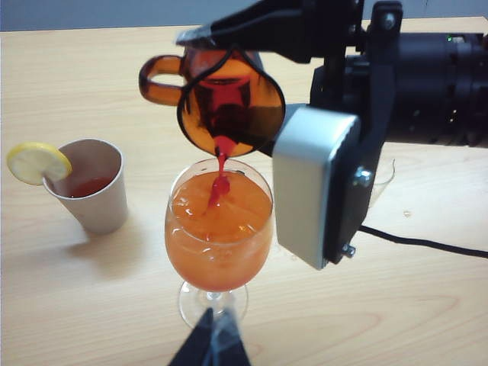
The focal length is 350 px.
> How far does the hand have to reach forward to get level with the lemon slice near (34, 162)?
22.8cm
> Must the end effector translate rightward to align with the lemon slice near (34, 162)? Answer yes or no.
no
